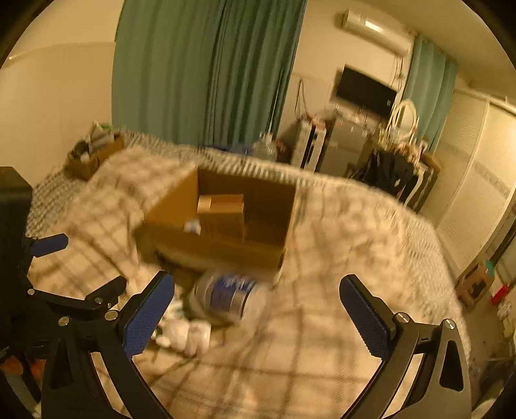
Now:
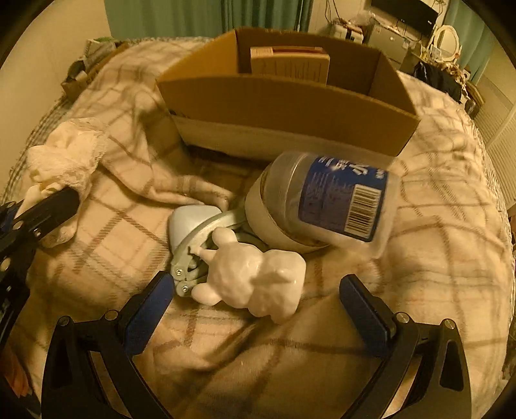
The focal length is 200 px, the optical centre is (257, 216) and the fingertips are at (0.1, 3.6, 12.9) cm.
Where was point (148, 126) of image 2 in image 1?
[137, 239]
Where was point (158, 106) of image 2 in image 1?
[143, 224]
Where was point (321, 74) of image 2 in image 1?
[238, 221]
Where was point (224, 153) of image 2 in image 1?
[181, 264]
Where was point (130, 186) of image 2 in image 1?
[126, 277]
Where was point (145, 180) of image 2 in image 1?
[135, 276]
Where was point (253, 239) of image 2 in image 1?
[190, 314]
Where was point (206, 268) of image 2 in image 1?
[161, 330]
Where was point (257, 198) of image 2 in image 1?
[193, 294]
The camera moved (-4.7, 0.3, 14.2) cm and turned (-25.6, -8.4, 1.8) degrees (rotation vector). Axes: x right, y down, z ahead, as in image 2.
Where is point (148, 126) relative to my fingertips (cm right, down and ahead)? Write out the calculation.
Match in image 1: (137, 239)
Lens distortion: too large to triangulate
Depth ~ 17.7 cm
Right of the camera ~ -11.8 cm
Down from the camera ~ -9.7 cm
Offset = (right, down, depth) - fingertips = (-11.8, -9.7, 17.7) - (0.1, 3.6, 12.9) = (-11.9, -13.3, 4.8) cm
Is that point where the fingertips would close? no
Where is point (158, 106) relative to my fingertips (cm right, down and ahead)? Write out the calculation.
Match in image 1: (143, 224)
Lens distortion: too large to triangulate
Depth ~ 19.5 cm
Right of the camera ~ -12.1 cm
Down from the camera ~ -13.4 cm
Offset = (right, down, depth) - fingertips = (-12.1, -13.4, 19.5) - (0.1, 3.6, 12.9) = (-12.2, -17.0, 6.6) cm
Is that point where the fingertips would close? no
